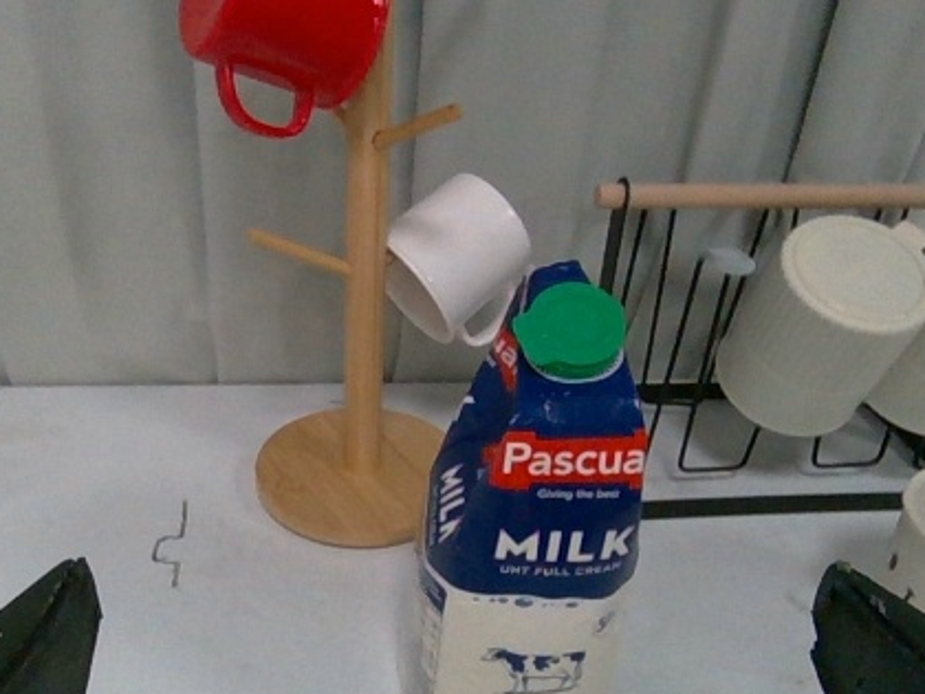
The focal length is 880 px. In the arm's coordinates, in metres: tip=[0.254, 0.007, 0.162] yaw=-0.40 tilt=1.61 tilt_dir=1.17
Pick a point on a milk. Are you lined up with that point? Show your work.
Milk: pixel (531, 545)
Going straight down, the gripper lands: below the image
Error right in the image ≈ 0.051 m
Error up in the image ≈ 0.149 m
Image right, in the arm's axes = (cos(yaw), sin(yaw)) = (cos(-0.40), sin(-0.40)) = (0.921, -0.389)
Image up, in the arm's axes = (-sin(yaw), cos(yaw)) = (0.389, 0.921)
Move = error right · image right + error up · image up = 0.051 · (0.921, -0.389) + 0.149 · (0.389, 0.921) = (0.105, 0.117) m
New position = tip + move = (0.254, 0.007) + (0.105, 0.117) = (0.359, 0.124) m
Length of the move = √(0.105² + 0.117²) = 0.157 m
Lined up (within 0.02 m)? 0.157 ≥ 0.02, so no
